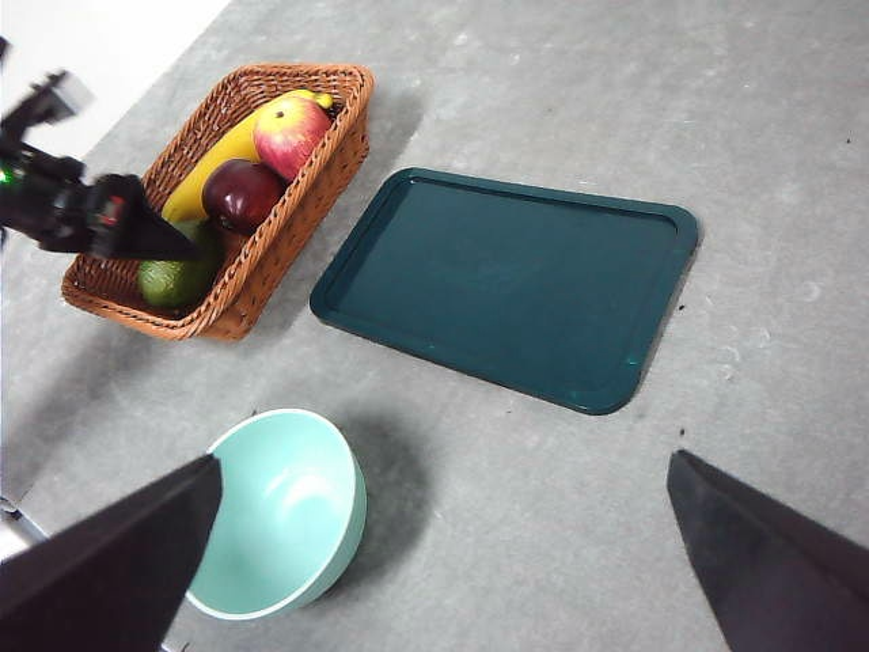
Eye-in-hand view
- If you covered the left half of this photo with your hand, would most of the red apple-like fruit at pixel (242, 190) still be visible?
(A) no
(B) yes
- (A)
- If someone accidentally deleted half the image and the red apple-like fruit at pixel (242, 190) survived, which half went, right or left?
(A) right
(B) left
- (A)
